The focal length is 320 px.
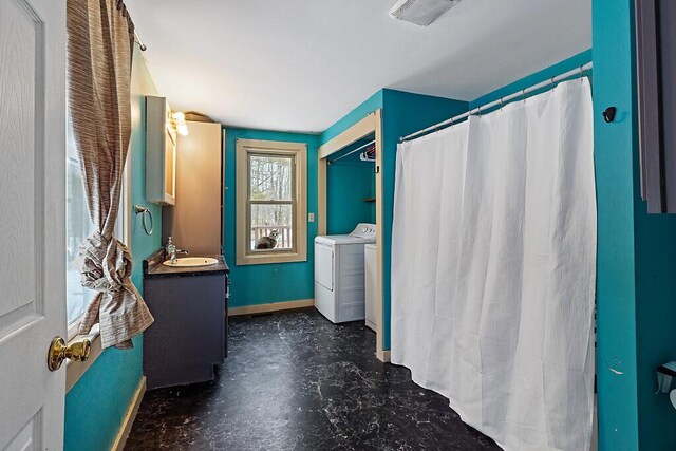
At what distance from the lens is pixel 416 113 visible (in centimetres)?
277

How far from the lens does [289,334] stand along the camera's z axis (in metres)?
3.21

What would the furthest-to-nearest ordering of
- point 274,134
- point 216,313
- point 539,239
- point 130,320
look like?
point 274,134 → point 216,313 → point 539,239 → point 130,320

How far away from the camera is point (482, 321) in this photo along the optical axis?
176 centimetres

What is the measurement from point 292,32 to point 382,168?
1222 millimetres

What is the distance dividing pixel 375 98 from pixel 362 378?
90.9 inches

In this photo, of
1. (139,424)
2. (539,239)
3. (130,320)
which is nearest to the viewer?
(130,320)

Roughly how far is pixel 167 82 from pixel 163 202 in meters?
1.00

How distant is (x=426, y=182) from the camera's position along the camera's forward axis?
2289mm

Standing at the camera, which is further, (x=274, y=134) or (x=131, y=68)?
(x=274, y=134)

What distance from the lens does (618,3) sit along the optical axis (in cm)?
110

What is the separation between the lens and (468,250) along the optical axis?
1.91 metres

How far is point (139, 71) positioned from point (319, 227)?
2556 mm

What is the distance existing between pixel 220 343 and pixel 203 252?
3.45 feet

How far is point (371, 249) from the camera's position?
3.24 meters

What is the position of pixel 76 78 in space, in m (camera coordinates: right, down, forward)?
(-0.87, -0.49, 1.05)

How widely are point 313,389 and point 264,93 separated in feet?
7.97

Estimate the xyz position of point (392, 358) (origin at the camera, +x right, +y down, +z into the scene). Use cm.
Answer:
(44, 108, 255)

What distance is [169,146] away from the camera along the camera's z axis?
251 cm

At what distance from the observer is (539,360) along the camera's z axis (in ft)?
4.87

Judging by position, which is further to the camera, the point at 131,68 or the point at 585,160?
the point at 131,68

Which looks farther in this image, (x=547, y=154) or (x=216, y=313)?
(x=216, y=313)

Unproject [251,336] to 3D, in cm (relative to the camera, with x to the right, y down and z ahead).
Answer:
(-86, 111, 316)
